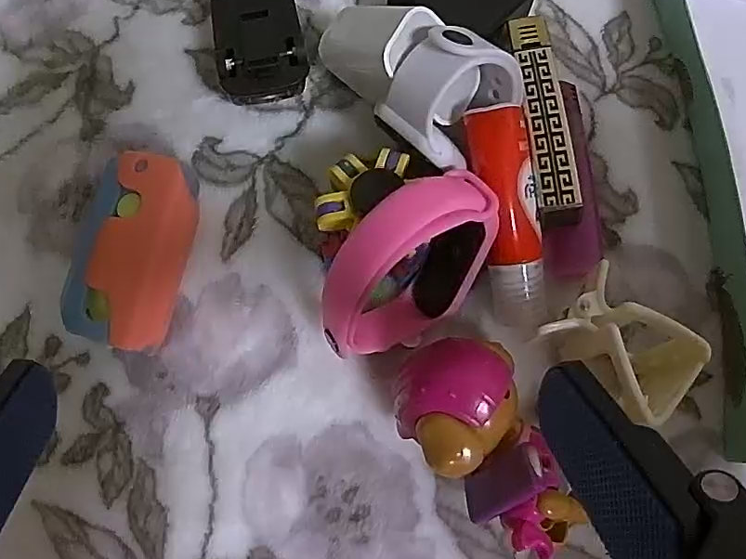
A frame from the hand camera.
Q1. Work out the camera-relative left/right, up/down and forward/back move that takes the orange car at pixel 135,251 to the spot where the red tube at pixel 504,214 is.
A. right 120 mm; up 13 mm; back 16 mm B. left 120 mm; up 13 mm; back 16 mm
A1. A.

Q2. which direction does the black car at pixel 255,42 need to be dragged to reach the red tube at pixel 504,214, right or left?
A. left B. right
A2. B.

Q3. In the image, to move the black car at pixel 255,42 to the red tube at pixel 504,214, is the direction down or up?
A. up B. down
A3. B.

